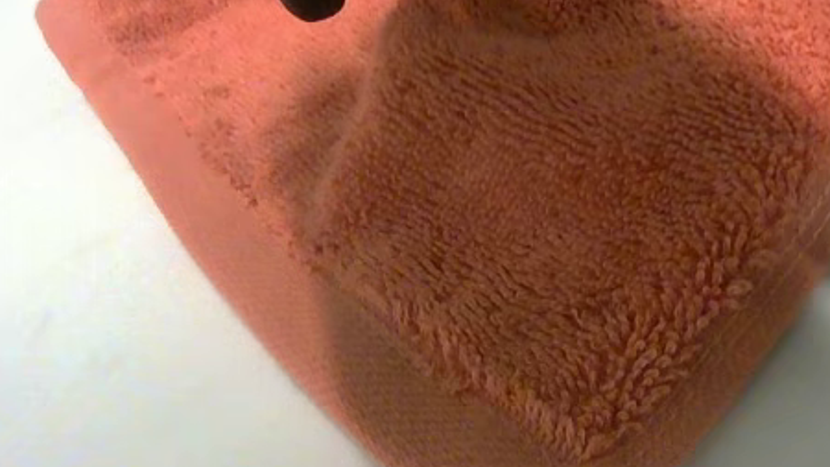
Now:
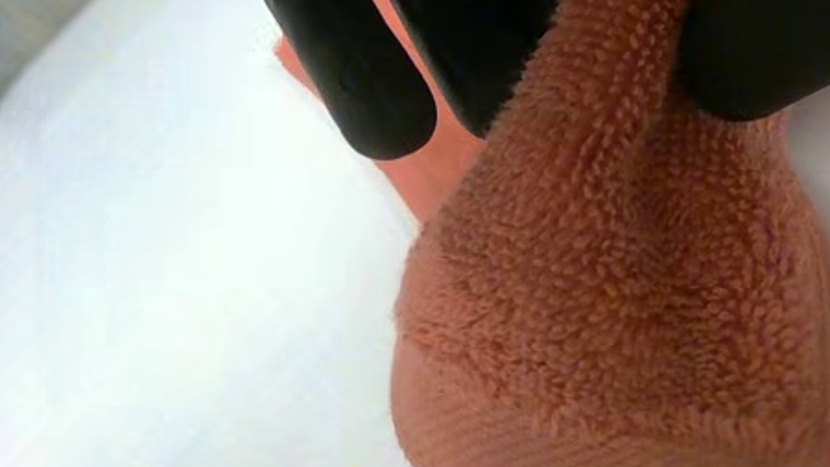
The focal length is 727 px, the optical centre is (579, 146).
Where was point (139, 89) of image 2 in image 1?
out of view
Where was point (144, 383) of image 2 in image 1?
out of view
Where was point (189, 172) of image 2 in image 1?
out of view
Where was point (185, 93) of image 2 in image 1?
out of view
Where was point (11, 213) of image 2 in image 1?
out of view
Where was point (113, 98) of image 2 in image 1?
out of view
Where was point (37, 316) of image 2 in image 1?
out of view
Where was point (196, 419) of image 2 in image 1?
out of view
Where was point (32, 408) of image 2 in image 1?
out of view
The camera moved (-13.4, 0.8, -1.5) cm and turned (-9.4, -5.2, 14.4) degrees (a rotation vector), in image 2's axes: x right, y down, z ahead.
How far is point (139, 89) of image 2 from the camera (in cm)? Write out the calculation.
Match in image 1: out of view, so can't triangulate
Depth by eye ≈ 48.8 cm
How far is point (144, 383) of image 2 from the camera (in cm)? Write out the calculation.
Match in image 1: out of view, so can't triangulate
Depth by eye ≈ 32.8 cm
